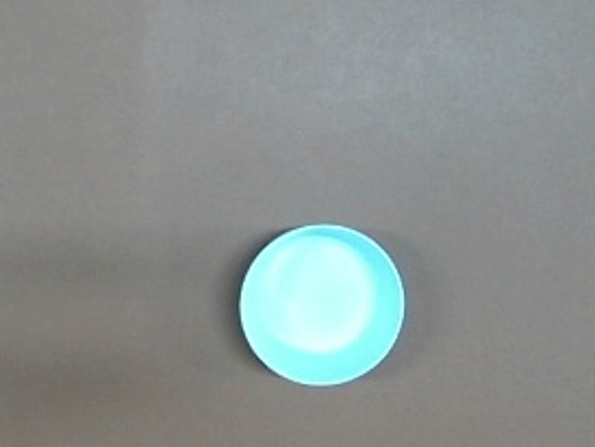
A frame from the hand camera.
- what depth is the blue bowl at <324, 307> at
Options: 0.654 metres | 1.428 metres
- 0.654 metres
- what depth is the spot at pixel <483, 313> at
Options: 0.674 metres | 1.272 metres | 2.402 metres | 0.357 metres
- 0.674 metres
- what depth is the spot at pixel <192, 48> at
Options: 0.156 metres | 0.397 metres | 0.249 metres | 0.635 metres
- 0.635 metres
